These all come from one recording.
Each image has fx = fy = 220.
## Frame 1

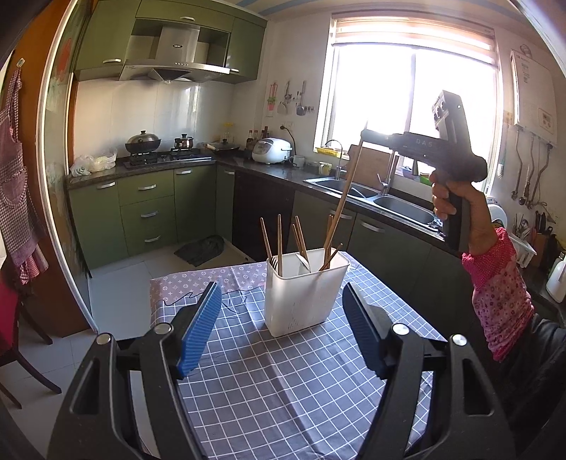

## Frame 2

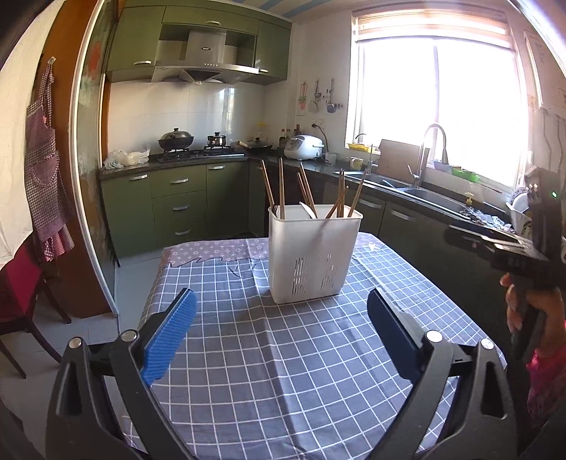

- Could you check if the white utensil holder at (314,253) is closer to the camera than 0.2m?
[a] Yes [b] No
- b
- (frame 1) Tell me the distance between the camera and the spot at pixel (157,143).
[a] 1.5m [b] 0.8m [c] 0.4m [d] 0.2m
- a
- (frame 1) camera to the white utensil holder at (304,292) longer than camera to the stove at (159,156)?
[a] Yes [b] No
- b
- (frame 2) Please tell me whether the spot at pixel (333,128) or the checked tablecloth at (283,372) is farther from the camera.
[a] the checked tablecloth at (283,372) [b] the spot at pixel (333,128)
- b
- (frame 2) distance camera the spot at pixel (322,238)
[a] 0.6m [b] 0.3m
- b
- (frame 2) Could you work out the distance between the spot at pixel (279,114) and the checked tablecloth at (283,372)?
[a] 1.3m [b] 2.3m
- b
